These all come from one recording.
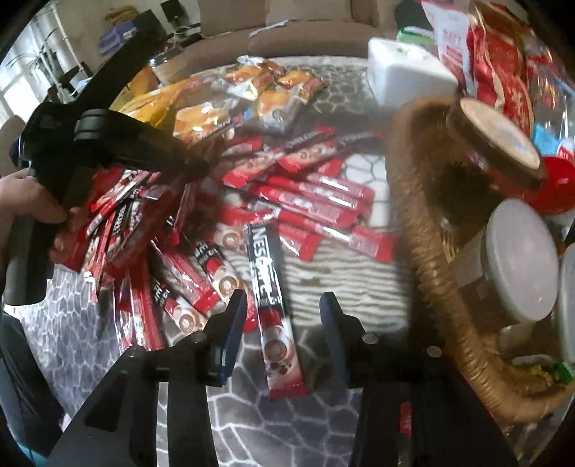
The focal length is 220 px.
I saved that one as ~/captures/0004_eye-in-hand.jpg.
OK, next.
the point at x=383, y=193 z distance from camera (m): 0.195
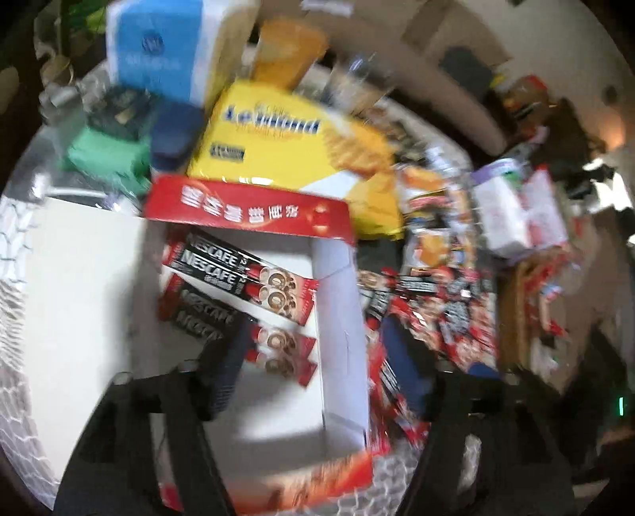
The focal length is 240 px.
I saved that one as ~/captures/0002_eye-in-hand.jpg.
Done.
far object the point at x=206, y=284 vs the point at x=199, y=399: point at x=206, y=284
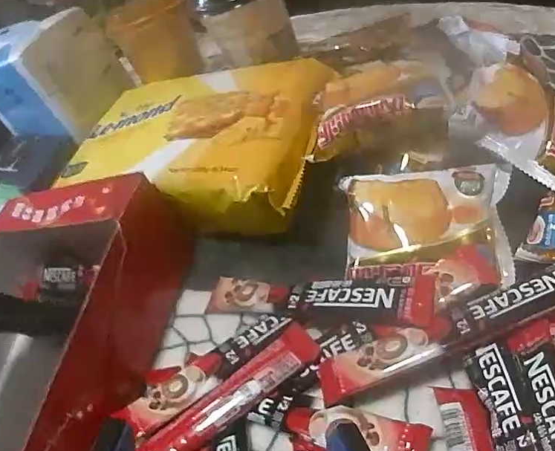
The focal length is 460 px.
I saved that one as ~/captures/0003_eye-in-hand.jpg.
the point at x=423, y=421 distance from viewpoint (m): 0.189
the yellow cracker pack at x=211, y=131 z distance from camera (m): 0.305
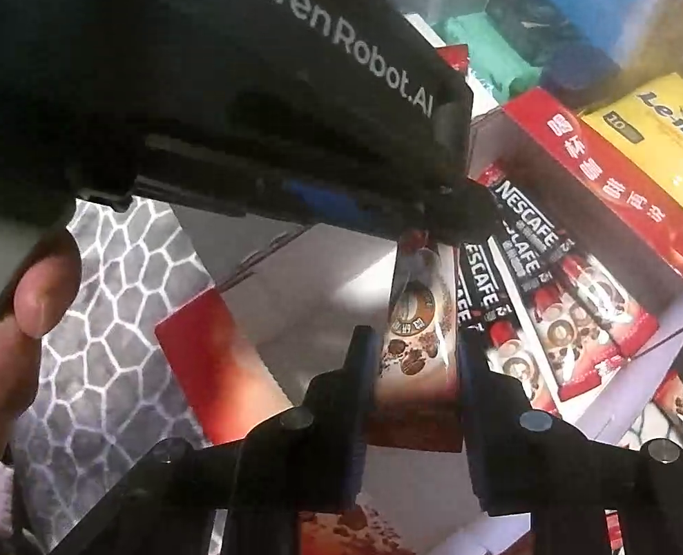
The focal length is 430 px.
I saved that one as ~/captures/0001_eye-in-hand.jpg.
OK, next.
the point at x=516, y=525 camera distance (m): 0.121
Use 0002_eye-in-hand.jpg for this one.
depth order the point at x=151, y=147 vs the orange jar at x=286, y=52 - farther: orange jar at x=286, y=52
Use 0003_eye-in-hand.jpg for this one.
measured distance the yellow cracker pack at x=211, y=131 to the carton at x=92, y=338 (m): 0.157
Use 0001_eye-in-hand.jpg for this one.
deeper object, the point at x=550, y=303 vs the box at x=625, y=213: point at x=550, y=303
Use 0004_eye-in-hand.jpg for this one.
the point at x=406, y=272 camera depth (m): 0.157
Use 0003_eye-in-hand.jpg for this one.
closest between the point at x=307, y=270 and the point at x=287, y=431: point at x=287, y=431
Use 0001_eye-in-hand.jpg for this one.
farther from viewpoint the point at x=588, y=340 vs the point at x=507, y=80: point at x=507, y=80
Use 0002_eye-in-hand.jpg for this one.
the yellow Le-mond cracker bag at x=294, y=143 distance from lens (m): 0.199
